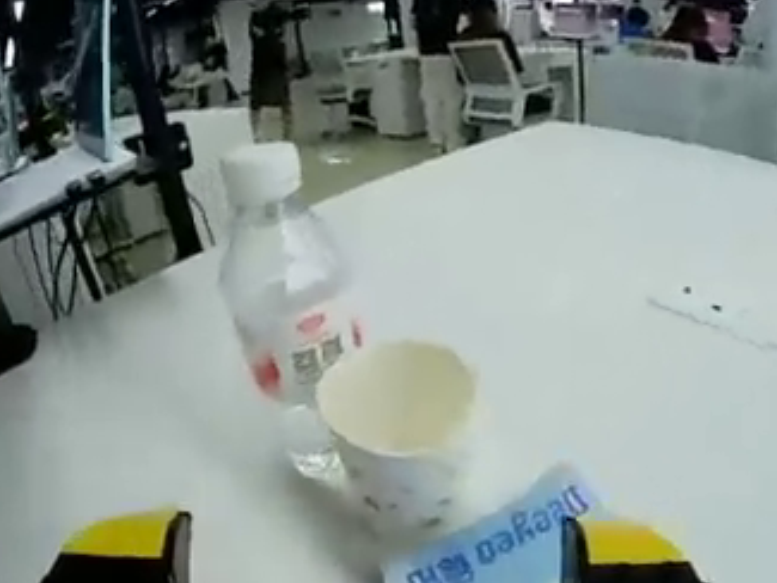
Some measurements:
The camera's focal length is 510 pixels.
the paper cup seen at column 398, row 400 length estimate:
3.4 in
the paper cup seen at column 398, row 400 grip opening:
2.1 in
